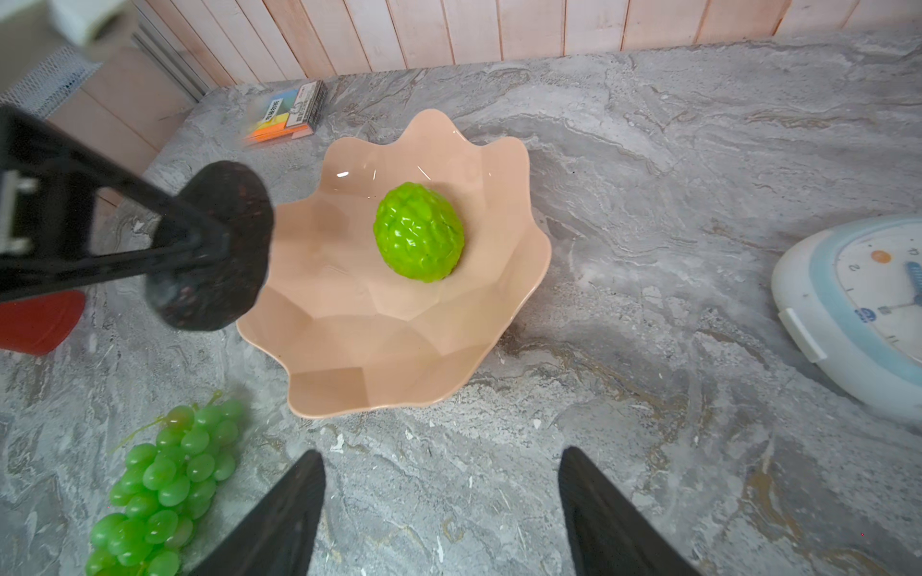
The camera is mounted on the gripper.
[INFO] the bumpy lime-green ball at (418, 224) left-right relation to gripper: left
[INFO] vertical aim offset for the bumpy lime-green ball at (418, 224), gripper frame: 1.7 centimetres up
[INFO] end effector to the bumpy lime-green ball at (418, 224) axial: 17.2 centimetres
